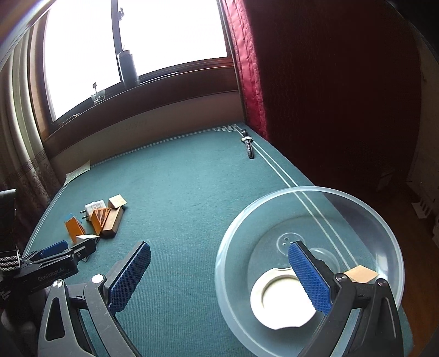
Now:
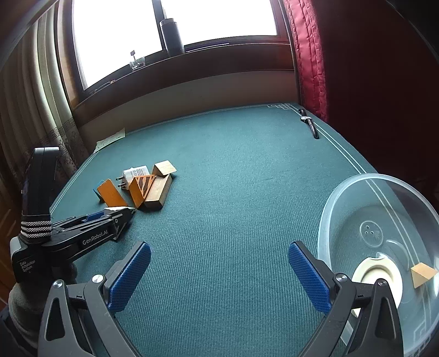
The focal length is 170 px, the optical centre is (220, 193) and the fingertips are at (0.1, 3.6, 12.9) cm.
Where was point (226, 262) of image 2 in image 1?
[157, 275]
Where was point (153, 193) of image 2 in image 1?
[108, 223]
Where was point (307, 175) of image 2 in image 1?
[232, 197]
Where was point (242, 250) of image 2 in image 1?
[169, 265]
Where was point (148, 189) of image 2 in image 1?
[104, 220]
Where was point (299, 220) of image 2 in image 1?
[216, 238]
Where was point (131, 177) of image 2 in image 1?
[91, 210]
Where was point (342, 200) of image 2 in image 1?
[256, 216]
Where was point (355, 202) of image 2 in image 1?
[275, 216]
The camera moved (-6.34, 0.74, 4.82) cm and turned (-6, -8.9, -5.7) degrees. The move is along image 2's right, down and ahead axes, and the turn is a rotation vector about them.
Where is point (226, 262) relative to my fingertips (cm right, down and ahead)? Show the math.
Same point in image 1: (157, 275)
Lens distortion: too large to triangulate
Estimated depth ~ 15.5 cm
Right of the camera ~ 0.6 cm
Down from the camera ~ 6.7 cm
From the fingertips = (right, down, depth) - fingertips = (0.6, 6.7, 15.5) - (0.1, 3.6, 12.9) = (0.5, 3.1, 2.6) cm
If I closed now, would that point be between the fingertips? no
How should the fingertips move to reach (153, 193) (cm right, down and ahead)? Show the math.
Same point in image 1: (108, 223)
Lens distortion: too large to triangulate
Estimated depth ~ 23.3 cm
Right of the camera ~ -9.8 cm
Down from the camera ~ 0.0 cm
From the fingertips = (right, down, depth) - fingertips = (-9.8, 0.0, 23.3) - (0.1, 3.6, 12.9) = (-9.9, -3.6, 10.4) cm
If I closed now, would that point be between the fingertips? no
